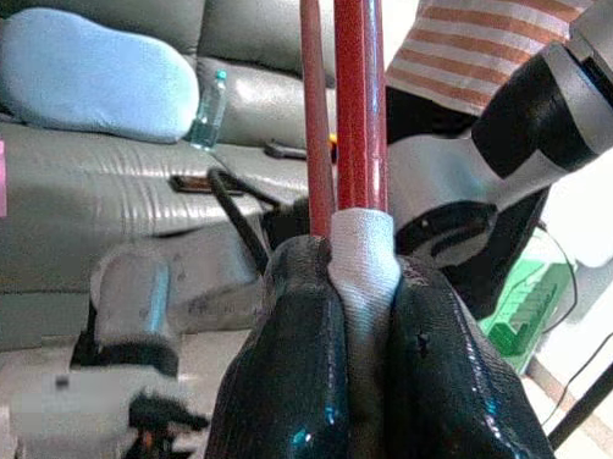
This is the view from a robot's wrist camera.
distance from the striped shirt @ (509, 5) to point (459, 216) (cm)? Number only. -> 75.0
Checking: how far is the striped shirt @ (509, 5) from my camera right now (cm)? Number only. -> 85.1
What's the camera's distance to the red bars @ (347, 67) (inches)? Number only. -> 3.4
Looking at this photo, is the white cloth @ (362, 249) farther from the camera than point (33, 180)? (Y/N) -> N
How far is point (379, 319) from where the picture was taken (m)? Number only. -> 0.074
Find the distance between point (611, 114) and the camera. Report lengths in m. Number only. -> 0.242
